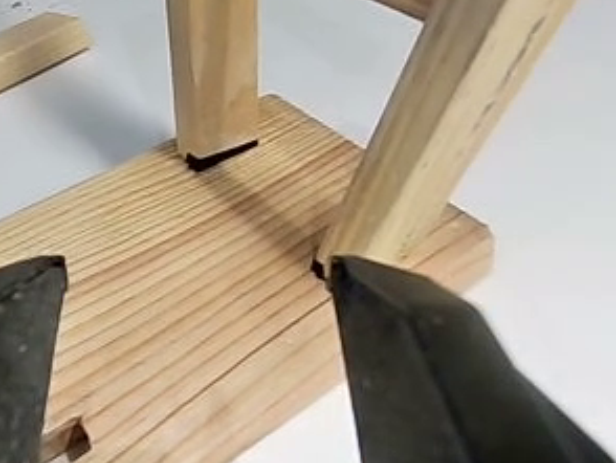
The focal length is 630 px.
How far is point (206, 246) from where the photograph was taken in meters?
0.230

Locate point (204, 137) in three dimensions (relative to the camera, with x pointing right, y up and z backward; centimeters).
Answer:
(-4.2, 3.8, -25.5)

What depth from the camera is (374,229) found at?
195mm

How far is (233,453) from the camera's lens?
0.642 feet

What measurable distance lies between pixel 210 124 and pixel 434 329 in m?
0.194

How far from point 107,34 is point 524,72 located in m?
0.299

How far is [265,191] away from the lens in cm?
25.1

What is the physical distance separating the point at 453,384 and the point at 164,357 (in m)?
0.142

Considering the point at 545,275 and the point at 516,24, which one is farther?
the point at 545,275

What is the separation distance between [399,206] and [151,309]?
87mm

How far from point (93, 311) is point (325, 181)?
0.105 m

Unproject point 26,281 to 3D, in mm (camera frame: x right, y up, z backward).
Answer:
(-39, -7, -84)

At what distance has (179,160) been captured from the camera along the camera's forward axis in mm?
265

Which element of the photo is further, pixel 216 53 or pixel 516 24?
pixel 216 53

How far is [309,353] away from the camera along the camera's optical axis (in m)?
0.204

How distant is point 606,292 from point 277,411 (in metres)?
0.136

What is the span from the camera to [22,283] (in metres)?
0.083

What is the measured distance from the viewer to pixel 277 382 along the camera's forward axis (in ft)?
0.649

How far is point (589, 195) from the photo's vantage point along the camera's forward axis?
29.4 cm

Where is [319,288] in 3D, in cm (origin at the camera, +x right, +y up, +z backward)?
(0.3, -1.9, -21.7)

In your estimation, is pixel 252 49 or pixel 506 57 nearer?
pixel 506 57
